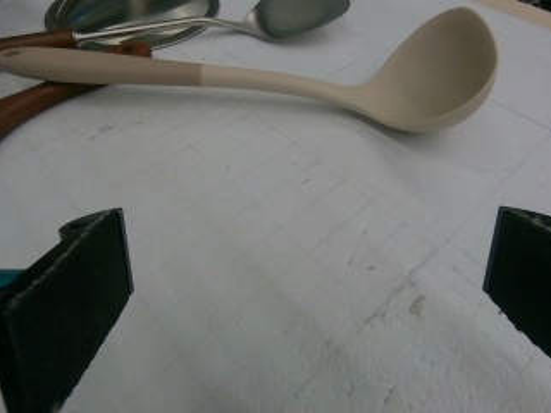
**Find the distance between the surface at (510, 131) and the camera. Report lengths in cm.**
~23.4 cm.

**What distance separates the surface at (262, 183) from the camera? Report lengths in cm.**
~20.2 cm.

**distance from camera to the surface at (66, 217)? Report lengths in cm.**
~18.5 cm.

**Can you tell if the surface at (465, 141) is more than 50 cm away from the camera?**
No.

